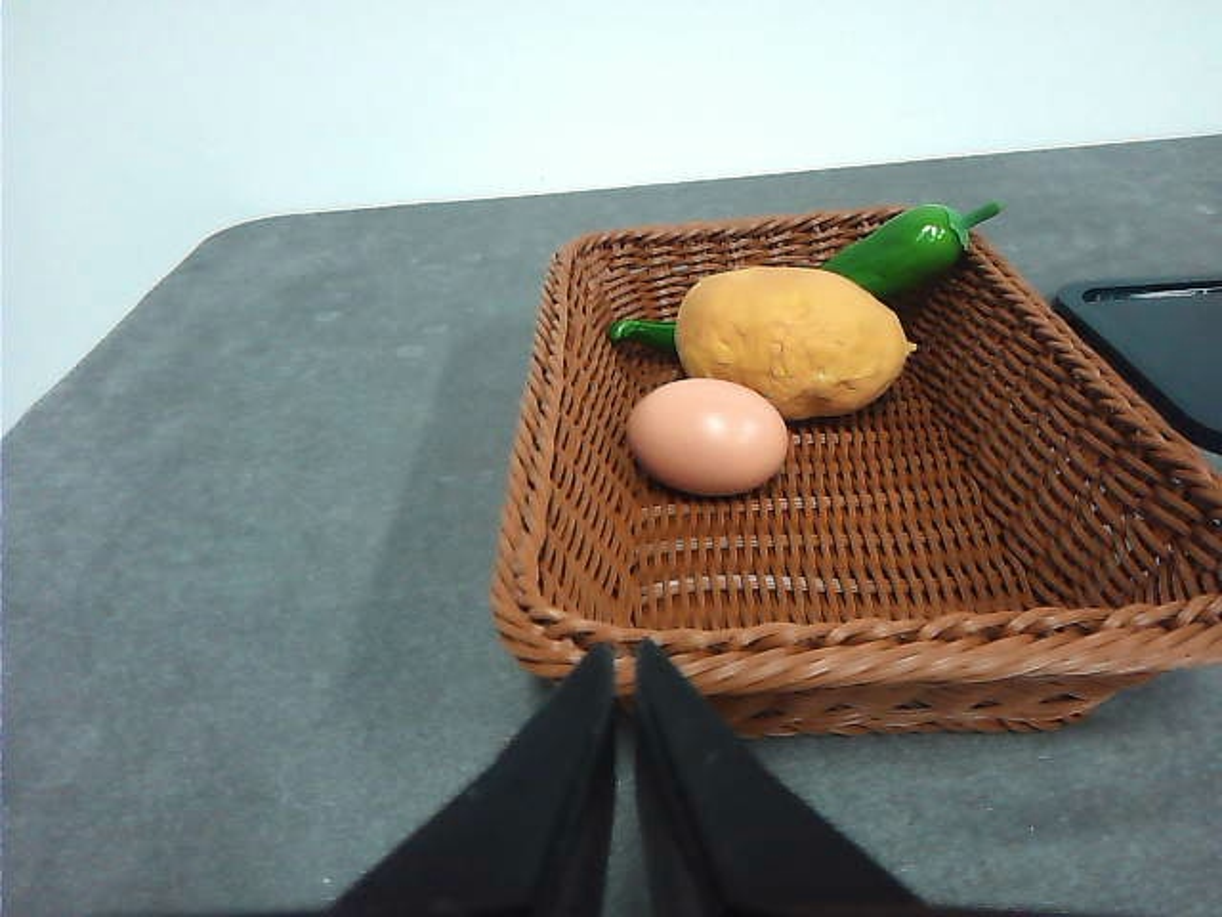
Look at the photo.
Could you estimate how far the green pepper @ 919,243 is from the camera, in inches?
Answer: 14.8
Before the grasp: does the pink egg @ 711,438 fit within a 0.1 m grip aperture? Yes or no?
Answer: Yes
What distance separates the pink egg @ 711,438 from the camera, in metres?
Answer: 0.308
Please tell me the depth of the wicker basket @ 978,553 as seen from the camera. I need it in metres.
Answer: 0.296
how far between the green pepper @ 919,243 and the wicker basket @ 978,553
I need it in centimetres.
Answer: 14.9
